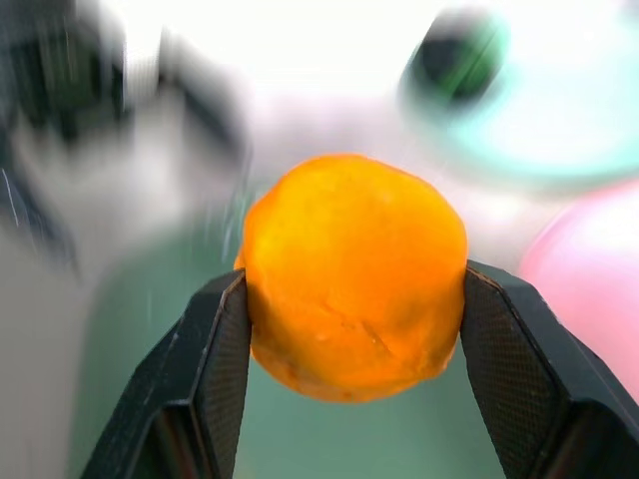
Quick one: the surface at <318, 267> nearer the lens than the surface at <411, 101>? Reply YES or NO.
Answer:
YES.
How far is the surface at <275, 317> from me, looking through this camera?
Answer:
~8.7 centimeters.
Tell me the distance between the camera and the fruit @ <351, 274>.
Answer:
~8.4 centimeters.
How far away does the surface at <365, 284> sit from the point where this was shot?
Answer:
~8.3 centimeters.
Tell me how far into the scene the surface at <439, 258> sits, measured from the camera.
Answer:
~8.6 centimeters.
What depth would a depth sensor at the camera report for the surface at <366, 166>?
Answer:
~9.1 centimeters.
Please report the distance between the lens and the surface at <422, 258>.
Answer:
~8.5 centimeters.
